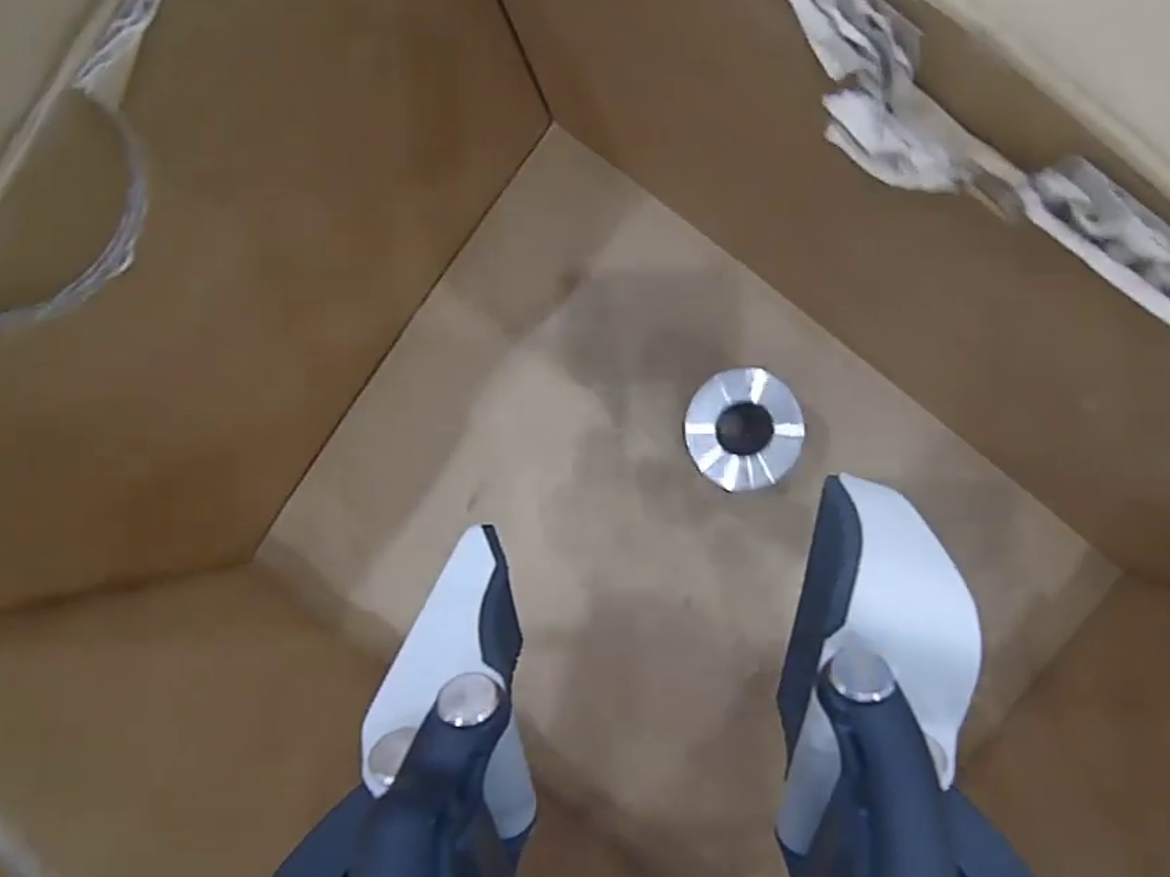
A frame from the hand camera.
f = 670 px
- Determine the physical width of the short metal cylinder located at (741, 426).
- 4.0 cm
